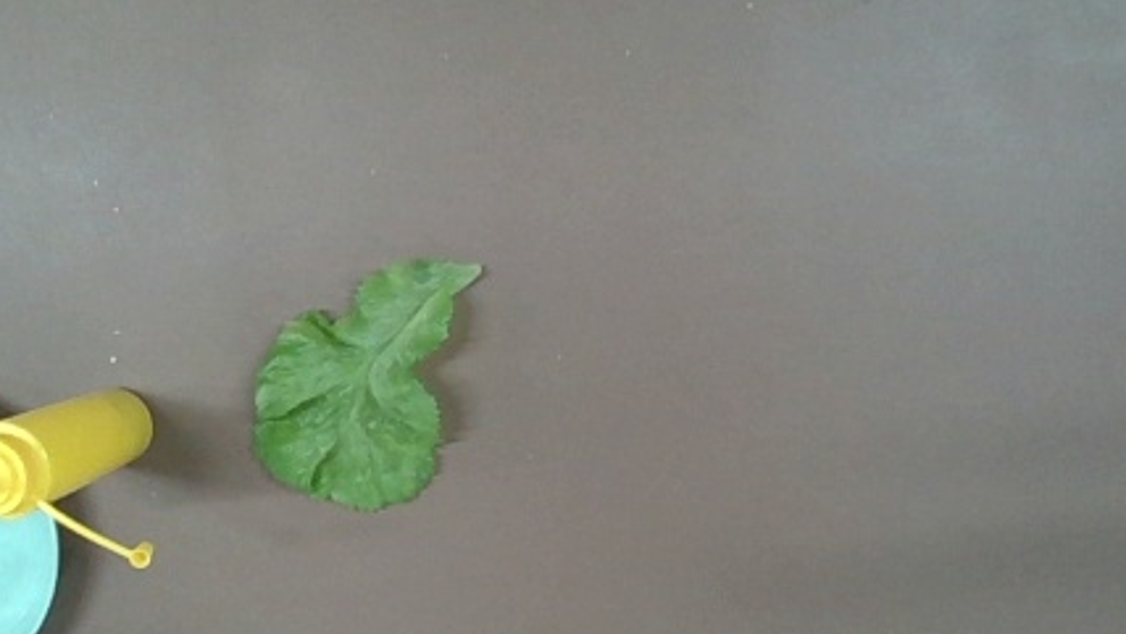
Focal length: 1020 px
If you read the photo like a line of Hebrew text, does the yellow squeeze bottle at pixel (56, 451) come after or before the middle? After.
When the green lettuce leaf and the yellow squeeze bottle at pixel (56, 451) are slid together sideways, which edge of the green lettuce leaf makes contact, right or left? Left.
